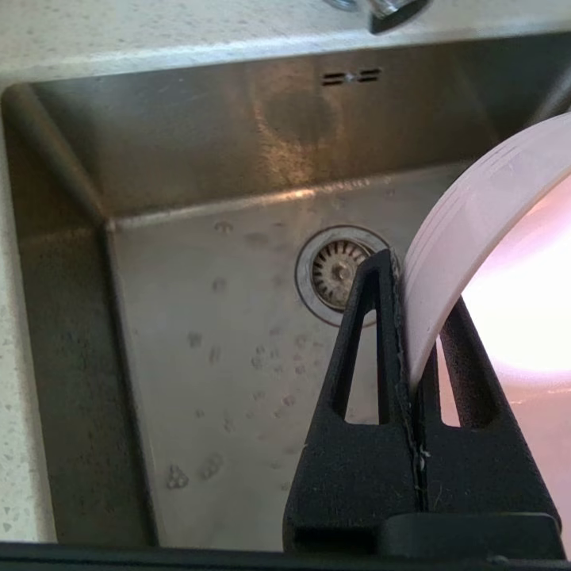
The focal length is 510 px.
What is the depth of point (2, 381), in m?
0.281
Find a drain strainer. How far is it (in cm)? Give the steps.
Position in the image: (339, 248)
Edges: (308, 307), (357, 226)
Size in the image = √((357 - 308)² + (307 - 226)²) = 95 px
Physical size ≈ 10.8 cm
Depth = focal length × physical size / size in the image = 510 × 10.8 / 95 = 58.0 cm
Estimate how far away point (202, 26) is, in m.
0.366
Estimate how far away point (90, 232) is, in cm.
48.6
